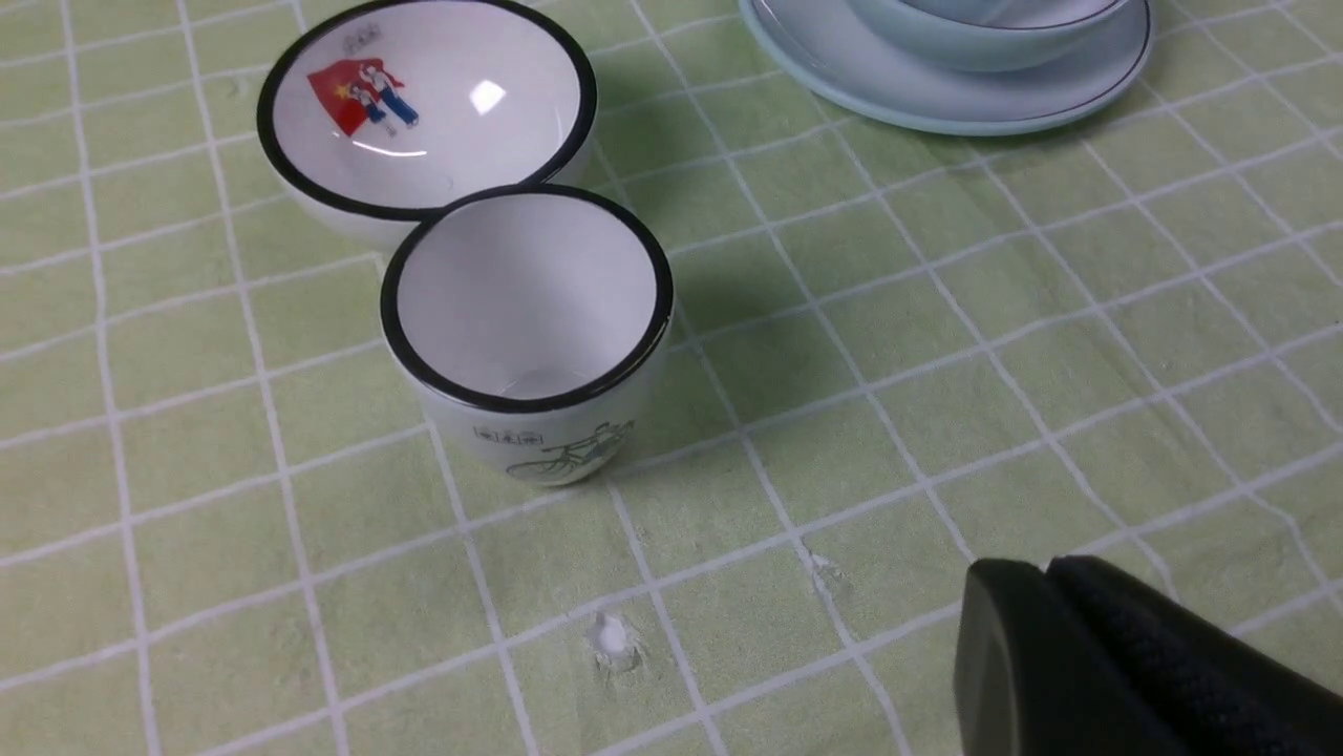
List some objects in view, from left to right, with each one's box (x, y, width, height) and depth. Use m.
- white bowl: [257, 0, 341, 251], 0.361 m
- white bowl: [381, 184, 294, 301], 0.290 m
- light blue plate: [740, 0, 415, 136], 0.404 m
- white bowl: [848, 0, 281, 72], 0.351 m

